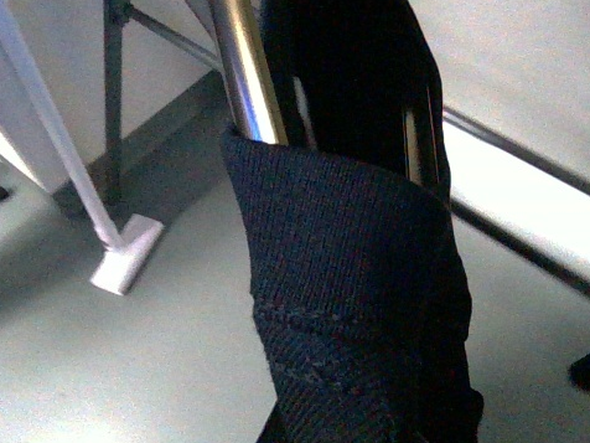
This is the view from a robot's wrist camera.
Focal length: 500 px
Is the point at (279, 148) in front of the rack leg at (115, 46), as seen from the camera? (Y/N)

Y

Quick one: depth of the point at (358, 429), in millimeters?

67

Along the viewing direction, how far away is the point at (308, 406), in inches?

2.7

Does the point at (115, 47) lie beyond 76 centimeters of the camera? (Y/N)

Y

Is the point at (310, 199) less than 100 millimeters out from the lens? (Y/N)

Y

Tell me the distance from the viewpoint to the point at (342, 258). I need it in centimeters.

6.8

